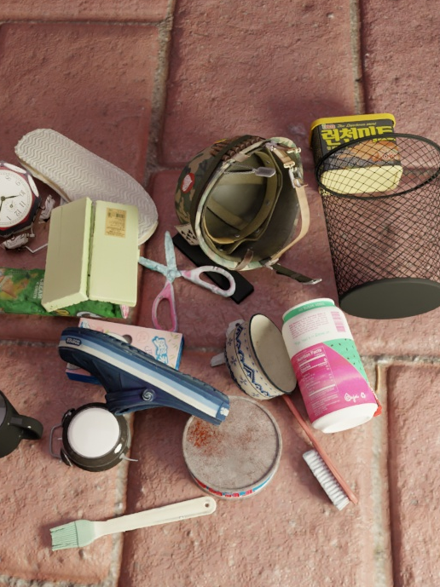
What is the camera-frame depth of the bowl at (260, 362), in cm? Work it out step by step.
Edges: (241, 319), (267, 399)
Physical span across the line of sight ≈ 11.4 cm
Span in pixels = √((267 − 241)² + (399 − 319)²) = 84 px
Focal length ≈ 780 px
Distance from the camera = focal length × physical span / span in pixels = 780 × 11.4 / 84 = 105.9 cm
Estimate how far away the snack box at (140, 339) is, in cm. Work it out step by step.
Edges: (78, 326), (184, 344)
Physical span across the line of sight ≈ 15.1 cm
Span in pixels = √((184 − 78)² + (344 − 326)²) = 108 px
Distance from the camera = focal length × physical span / span in pixels = 780 × 15.1 / 108 = 109.1 cm
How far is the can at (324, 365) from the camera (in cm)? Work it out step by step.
Edges: (301, 303), (350, 428)
Physical span across the line of sight ≈ 18.0 cm
Span in pixels = √((350 − 301)² + (428 − 303)²) = 134 px
Distance from the camera = focal length × physical span / span in pixels = 780 × 18.0 / 134 = 104.8 cm
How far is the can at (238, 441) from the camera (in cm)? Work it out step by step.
Edges: (231, 395), (231, 498)
Physical span across the line of sight ≈ 13.6 cm
Span in pixels = 498 − 395 = 103 px
Distance from the camera = focal length × physical span / span in pixels = 780 × 13.6 / 103 = 103.0 cm
